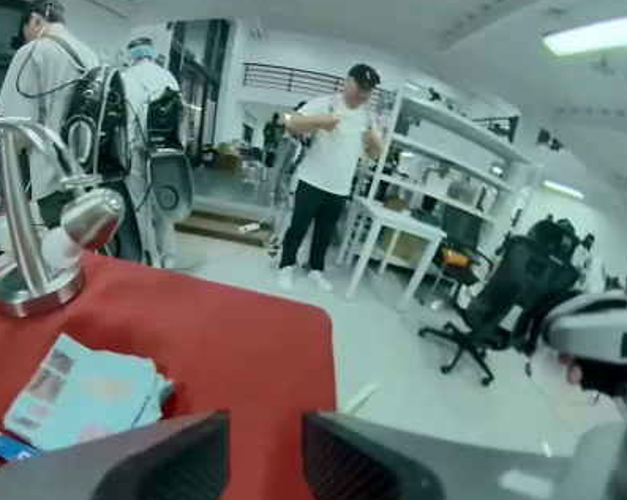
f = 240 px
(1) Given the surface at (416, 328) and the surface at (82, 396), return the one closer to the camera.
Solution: The surface at (82, 396)
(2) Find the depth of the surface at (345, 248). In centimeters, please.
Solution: 263.6 cm
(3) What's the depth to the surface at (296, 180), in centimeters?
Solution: 183.1 cm
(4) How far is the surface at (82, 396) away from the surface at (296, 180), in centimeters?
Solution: 183.4 cm
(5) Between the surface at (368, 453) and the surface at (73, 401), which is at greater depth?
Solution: The surface at (73, 401)
